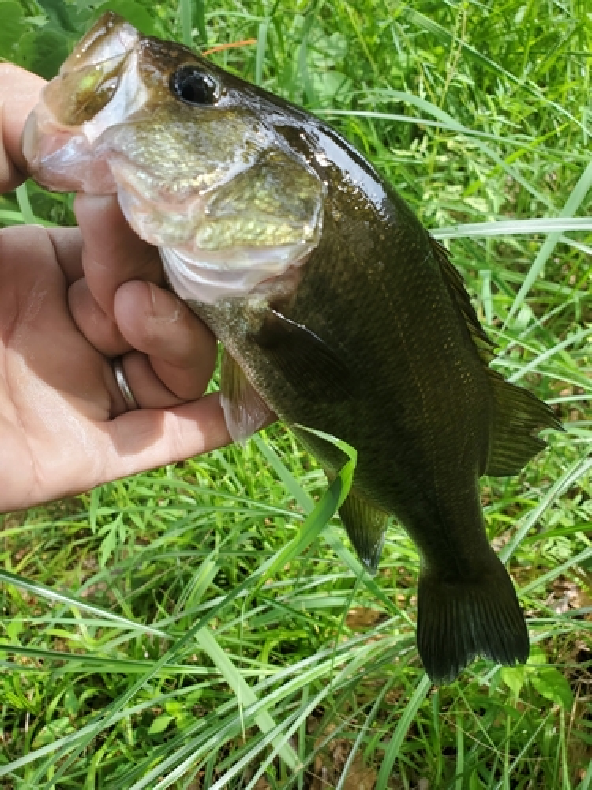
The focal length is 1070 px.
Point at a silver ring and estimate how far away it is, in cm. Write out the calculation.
Location: (123, 384)
Opposite edges: (114, 359), (133, 410)
Size in the image = √((133 − 114)² + (410 − 359)²) = 54 px
True size ≈ 1.9 cm
Depth = focal length × true size / size in the image = 1070 × 1.9 / 54 = 37.6 cm
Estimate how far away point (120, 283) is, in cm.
33.7
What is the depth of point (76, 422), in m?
0.363
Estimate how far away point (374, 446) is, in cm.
34.3
